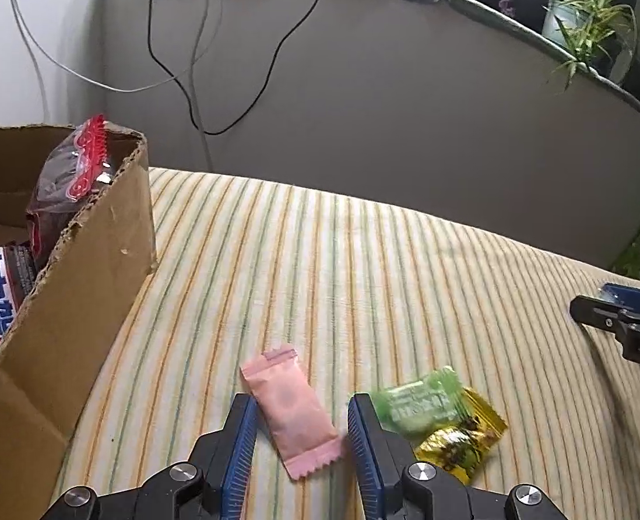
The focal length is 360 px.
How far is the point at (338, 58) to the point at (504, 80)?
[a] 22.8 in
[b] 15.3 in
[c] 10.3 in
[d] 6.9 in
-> c
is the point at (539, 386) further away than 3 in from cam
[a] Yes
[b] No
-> a
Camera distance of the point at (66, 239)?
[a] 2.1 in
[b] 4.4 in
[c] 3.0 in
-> c
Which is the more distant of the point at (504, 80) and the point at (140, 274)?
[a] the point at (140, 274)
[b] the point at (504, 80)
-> b
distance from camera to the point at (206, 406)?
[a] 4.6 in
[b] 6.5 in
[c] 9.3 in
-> a
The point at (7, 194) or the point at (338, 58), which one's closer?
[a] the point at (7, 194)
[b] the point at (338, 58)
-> a
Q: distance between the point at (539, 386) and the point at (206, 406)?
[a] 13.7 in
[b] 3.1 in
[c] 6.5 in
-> c
